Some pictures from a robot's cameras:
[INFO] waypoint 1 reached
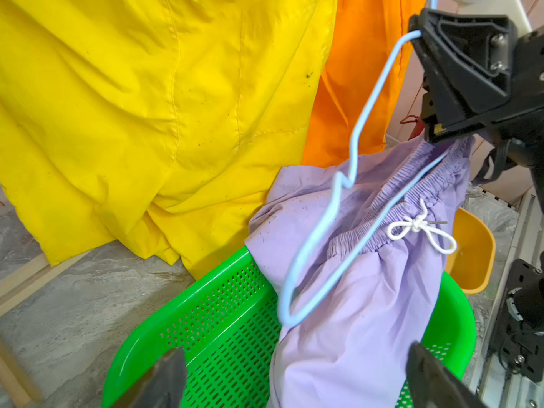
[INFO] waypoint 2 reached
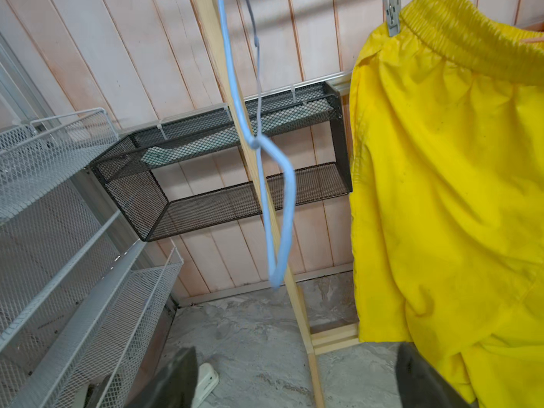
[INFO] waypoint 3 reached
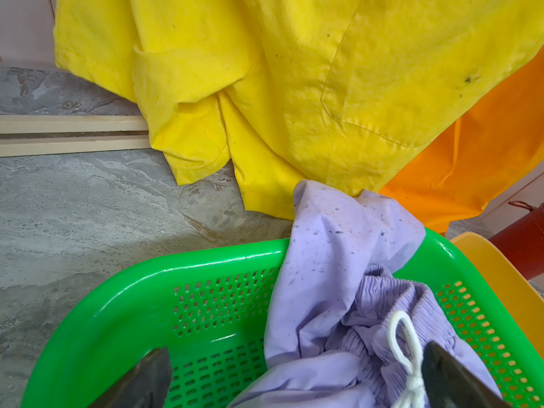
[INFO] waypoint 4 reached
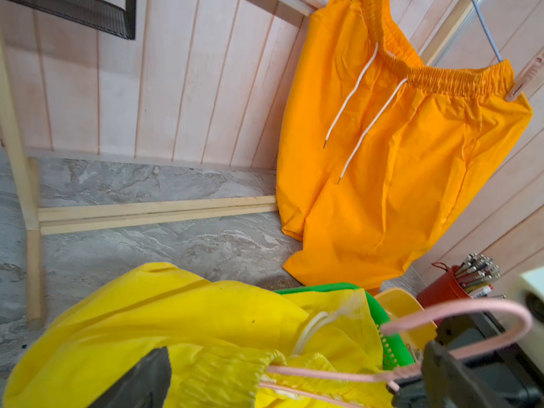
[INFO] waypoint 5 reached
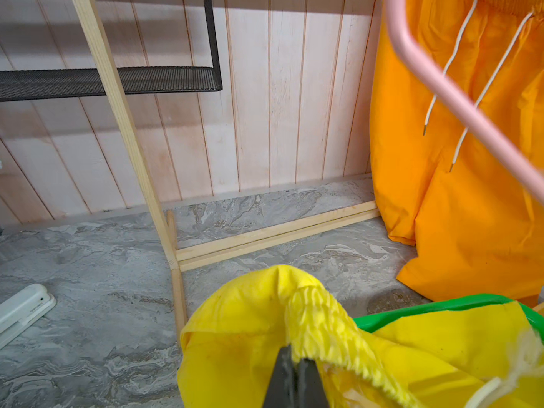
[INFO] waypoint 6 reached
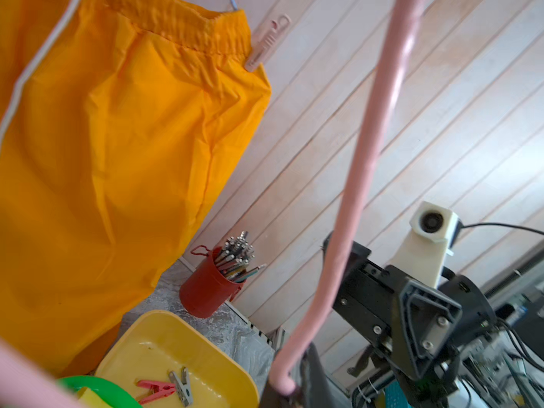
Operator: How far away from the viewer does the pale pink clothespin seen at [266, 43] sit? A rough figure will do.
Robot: 30 cm
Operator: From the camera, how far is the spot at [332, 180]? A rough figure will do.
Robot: 62 cm
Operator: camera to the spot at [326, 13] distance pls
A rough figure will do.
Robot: 55 cm
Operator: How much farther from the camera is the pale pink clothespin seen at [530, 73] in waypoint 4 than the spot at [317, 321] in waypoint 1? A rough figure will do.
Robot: 8 cm
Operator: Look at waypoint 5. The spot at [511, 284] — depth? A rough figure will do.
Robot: 38 cm
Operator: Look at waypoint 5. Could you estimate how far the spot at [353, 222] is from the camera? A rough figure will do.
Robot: 53 cm
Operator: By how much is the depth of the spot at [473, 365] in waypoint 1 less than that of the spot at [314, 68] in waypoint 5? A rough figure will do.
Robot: 17 cm
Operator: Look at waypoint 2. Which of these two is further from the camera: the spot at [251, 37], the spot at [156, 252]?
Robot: the spot at [156, 252]
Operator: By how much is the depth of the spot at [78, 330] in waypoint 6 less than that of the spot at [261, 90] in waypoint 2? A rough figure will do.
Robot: 7 cm
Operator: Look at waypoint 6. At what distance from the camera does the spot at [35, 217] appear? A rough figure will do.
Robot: 34 cm
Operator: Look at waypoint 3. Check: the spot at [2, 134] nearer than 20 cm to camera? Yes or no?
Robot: no
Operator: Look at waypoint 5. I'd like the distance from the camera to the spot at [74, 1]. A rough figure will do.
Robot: 22 cm
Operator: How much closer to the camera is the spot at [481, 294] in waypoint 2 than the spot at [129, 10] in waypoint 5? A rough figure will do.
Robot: 9 cm
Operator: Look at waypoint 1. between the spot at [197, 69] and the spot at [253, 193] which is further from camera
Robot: the spot at [253, 193]
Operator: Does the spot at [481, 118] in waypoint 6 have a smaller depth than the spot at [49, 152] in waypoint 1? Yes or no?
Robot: no
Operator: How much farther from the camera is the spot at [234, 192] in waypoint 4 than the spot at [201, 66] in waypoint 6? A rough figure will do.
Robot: 30 cm
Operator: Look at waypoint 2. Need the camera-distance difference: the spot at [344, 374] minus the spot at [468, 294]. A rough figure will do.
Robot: 9 cm
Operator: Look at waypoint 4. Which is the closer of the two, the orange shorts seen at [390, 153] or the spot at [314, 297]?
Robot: the spot at [314, 297]
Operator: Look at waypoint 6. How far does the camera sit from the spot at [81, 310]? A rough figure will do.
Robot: 36 cm
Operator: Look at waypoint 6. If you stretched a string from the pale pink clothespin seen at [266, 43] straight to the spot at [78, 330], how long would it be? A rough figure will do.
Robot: 41 cm
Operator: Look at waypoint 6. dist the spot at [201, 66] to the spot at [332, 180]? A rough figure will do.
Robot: 40 cm
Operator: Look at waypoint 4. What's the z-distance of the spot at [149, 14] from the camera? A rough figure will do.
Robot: 43 cm
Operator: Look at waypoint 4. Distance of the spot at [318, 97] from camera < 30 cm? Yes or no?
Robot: no
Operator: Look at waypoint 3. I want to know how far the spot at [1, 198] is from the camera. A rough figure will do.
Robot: 27 cm
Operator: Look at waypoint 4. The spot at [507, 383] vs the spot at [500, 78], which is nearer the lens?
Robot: the spot at [507, 383]
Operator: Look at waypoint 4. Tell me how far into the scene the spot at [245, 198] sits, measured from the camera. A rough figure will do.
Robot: 56 cm
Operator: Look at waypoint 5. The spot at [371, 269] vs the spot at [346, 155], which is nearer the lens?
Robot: the spot at [371, 269]
